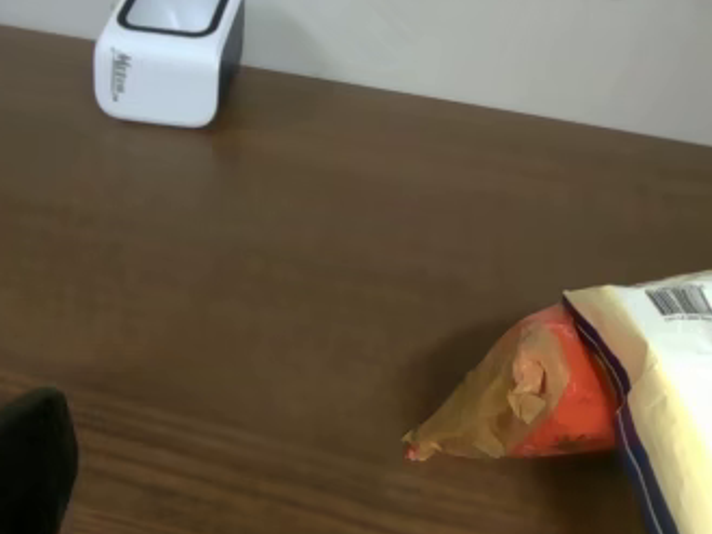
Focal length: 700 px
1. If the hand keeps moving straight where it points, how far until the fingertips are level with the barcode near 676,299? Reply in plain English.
Along the gripper's pointing direction, the barcode near 676,299 lies ahead of the fingertips by 0.151 metres.
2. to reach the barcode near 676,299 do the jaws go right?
Yes.
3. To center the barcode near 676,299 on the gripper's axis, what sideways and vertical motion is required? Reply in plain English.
The sideways and vertical offset from the gripper's axis to the barcode near 676,299 is 0.099 metres right and 0.084 metres down.
